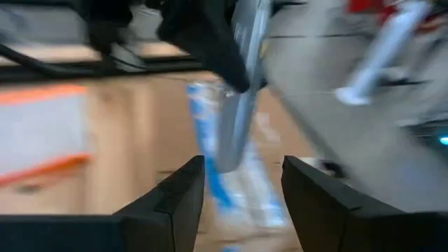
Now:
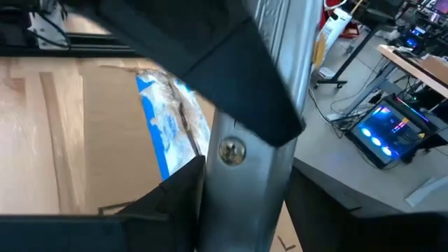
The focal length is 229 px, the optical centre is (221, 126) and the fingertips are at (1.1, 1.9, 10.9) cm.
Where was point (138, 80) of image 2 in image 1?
[188, 87]
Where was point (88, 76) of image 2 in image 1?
[158, 86]
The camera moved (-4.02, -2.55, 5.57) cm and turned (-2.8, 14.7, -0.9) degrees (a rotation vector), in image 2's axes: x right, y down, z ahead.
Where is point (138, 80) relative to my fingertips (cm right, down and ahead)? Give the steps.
Match in image 1: (188, 87)
Lens distortion: small, but the shift is too small to rely on once the turn is undone
Depth ~ 29.6 cm
Right of the camera ~ -10.9 cm
Down from the camera ~ -5.9 cm
Offset = (right, down, depth) - fingertips = (-10.9, -5.9, 29.6) - (1.1, 1.9, 10.9) = (-12.0, -7.8, 18.7) cm
Between the fingers? no
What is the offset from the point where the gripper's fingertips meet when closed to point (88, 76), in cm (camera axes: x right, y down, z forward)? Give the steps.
Match in image 1: (158, 86)
Lens distortion: small
With the camera's turn undone = (158, 86) rotated by (2.8, -14.7, 0.9) degrees = (88, 67)
Disparity in y = 67 - 76 = -9 px, too small to triangulate
Depth ~ 27.2 cm
Right of the camera ~ -16.0 cm
Down from the camera ~ -6.0 cm
Offset = (right, down, depth) - fingertips = (-16.0, -6.0, 27.2) - (1.1, 1.9, 10.9) = (-17.1, -7.9, 16.3) cm
Between the fingers? no
